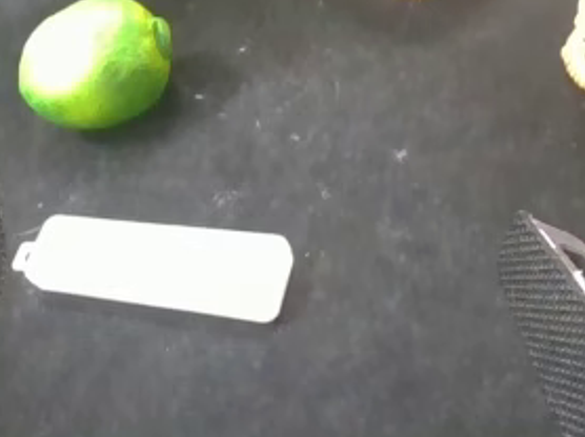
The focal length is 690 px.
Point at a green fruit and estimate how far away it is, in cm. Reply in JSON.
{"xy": [95, 57], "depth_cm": 33.0}
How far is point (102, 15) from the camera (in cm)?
33.3
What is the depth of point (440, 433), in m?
0.24
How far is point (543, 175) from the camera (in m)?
0.28
